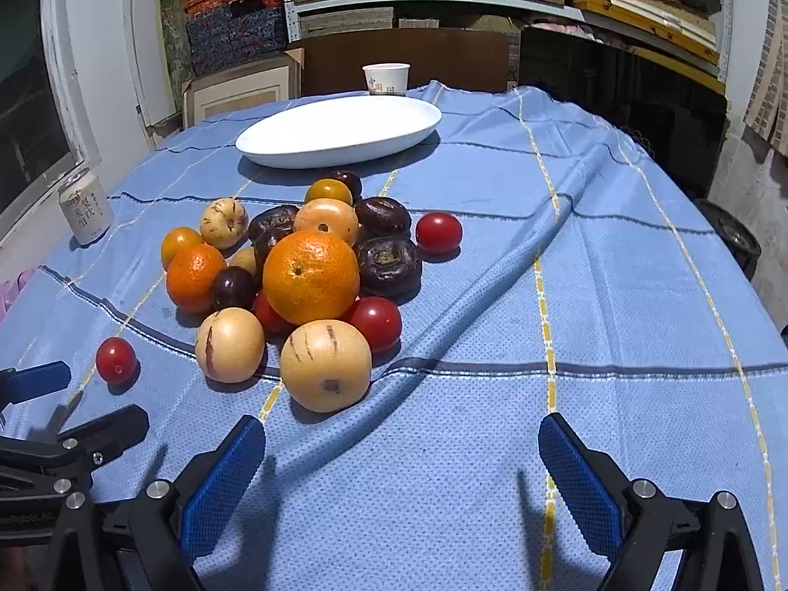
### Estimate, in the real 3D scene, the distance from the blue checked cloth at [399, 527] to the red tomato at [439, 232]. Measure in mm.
174 mm

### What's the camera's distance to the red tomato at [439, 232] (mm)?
219 mm

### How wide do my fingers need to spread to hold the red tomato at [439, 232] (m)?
0.031 m

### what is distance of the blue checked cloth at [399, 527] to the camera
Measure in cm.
12.1 cm

